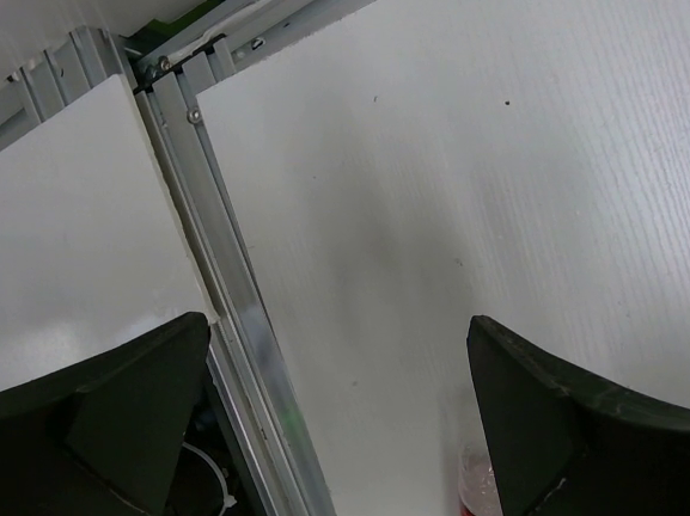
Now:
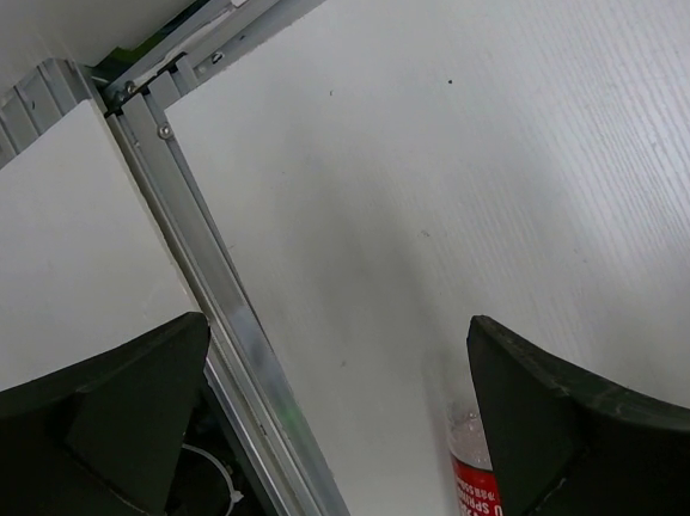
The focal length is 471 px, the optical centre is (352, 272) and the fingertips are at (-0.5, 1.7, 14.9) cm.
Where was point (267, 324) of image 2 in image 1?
[278, 326]
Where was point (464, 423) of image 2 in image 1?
[475, 467]
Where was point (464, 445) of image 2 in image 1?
[475, 496]
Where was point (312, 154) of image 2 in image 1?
[348, 160]
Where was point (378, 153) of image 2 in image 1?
[419, 169]
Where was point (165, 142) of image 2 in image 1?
[194, 127]
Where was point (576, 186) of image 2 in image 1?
[632, 235]
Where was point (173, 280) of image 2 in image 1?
[188, 272]
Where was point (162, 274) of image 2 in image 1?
[176, 264]
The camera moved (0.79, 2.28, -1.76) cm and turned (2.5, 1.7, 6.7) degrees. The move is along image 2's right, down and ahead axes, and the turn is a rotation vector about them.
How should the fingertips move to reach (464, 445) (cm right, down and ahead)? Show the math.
Same point in image 1: (475, 496)
Lens distortion: small
Corrected for the turn = (475, 496) rotated by (-2.5, -1.7, -6.7) degrees = (489, 504)
Shift in y = 504 − 445 = 59 px
Pixels from centre = 504 − 272 = 232 px
Depth = (focal length × move down − pixels from centre × move ahead) / shift = (471 × 2.28 − 232 × (-1.76)) / 59 = (1073.88 − (-408.32)) / 59 = 1482.2 / 59 = 25.1 cm
Right of the camera = (x − centre x) × depth / focal length = (464 − 352) × 25.1 / 471 = 6.0 cm
Down from the camera = (y − centre y) × depth / focal length = (445 − 272) × 25.1 / 471 = 9.2 cm
From the fingertips = (right, down, depth) − fingertips = (6.0, 9.2, 25.1) − (-0.5, 1.7, 14.9) = (6.5, 7.5, 10.2) cm
Would the fingertips close on that exact spot? no
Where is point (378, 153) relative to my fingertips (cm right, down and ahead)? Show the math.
Same point in image 1: (419, 169)
Lens distortion: small
Corrected for the turn = (419, 169) rotated by (-2.5, -1.7, -6.7) degrees = (393, 184)
Shift in y = 184 − 153 = 31 px
Pixels from centre = 184 − 272 = -88 px
Depth = (focal length × move down − pixels from centre × move ahead) / shift = (471 × 2.28 − (-88) × (-1.76)) / 31 = (1073.88 − 154.88) / 31 = 919 / 31 = 29.6 cm
Right of the camera = (x − centre x) × depth / focal length = (378 − 352) × 29.6 / 471 = 1.6 cm
Down from the camera = (y − centre y) × depth / focal length = (153 − 272) × 29.6 / 471 = -7.5 cm
From the fingertips = (right, down, depth) − fingertips = (1.6, -7.5, 29.6) − (-0.5, 1.7, 14.9) = (2.1, -9.2, 14.7) cm
Would the fingertips close on that exact spot? no
